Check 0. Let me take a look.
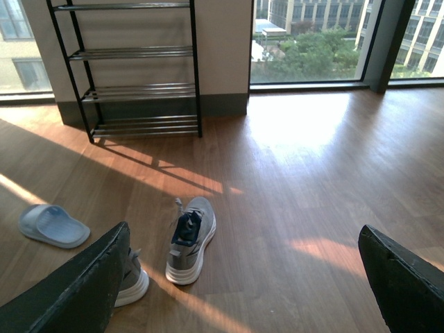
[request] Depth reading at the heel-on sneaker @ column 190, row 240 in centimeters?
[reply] 59.2 cm
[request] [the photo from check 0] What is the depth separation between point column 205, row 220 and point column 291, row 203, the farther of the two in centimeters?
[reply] 15.0 cm
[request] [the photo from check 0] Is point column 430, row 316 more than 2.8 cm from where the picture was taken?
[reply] yes
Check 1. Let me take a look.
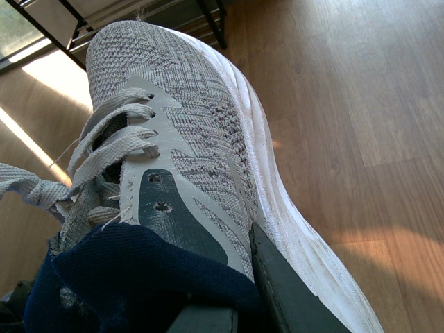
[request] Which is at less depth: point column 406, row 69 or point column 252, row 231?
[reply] point column 252, row 231
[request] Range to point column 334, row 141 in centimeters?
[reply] 60.0 cm
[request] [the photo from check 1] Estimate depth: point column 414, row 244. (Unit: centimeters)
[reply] 46.9 cm
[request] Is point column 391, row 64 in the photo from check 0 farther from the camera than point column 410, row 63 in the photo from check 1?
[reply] yes
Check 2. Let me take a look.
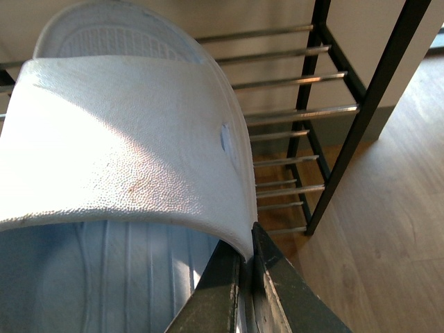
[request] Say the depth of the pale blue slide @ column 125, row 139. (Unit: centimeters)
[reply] 7.4 cm
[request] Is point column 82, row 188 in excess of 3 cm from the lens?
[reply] yes
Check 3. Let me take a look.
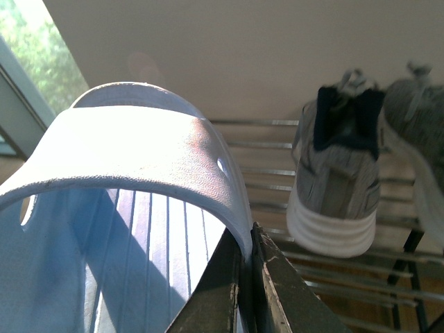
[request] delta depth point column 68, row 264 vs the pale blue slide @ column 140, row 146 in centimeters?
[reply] 6.0 cm
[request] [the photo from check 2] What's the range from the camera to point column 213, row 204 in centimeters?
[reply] 7.3 cm
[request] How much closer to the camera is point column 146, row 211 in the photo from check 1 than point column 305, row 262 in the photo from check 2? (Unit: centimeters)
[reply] 50.1 cm
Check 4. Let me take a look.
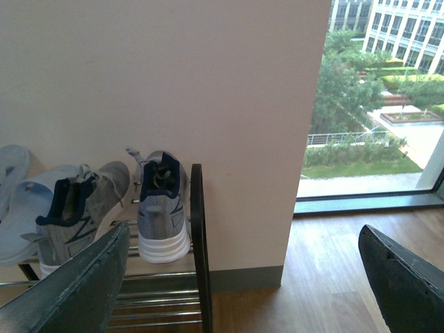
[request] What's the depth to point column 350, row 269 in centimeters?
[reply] 102.6 cm
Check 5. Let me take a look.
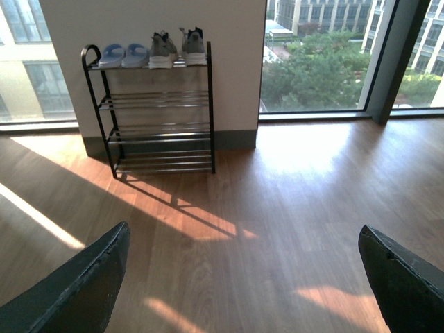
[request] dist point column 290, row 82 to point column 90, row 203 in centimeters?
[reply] 130.3 cm
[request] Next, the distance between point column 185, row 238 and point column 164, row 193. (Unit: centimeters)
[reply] 27.9 cm
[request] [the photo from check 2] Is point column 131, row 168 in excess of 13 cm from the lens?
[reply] no
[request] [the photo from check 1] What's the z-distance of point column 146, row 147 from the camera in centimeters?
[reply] 9.3 cm
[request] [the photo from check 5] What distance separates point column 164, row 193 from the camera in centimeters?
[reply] 121.1 cm
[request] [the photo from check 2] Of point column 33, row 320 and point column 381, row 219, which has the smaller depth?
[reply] point column 33, row 320
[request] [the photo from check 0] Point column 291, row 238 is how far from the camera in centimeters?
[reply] 75.4 cm
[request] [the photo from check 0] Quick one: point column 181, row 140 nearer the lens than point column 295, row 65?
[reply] yes
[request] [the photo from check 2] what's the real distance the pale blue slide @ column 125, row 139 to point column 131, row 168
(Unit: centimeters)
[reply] 1.0 cm
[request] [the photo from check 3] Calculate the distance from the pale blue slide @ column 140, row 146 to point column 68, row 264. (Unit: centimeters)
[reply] 9.9 cm
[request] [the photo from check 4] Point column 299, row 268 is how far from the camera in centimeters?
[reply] 103.2 cm
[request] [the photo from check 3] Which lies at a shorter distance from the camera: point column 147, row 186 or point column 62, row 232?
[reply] point column 147, row 186
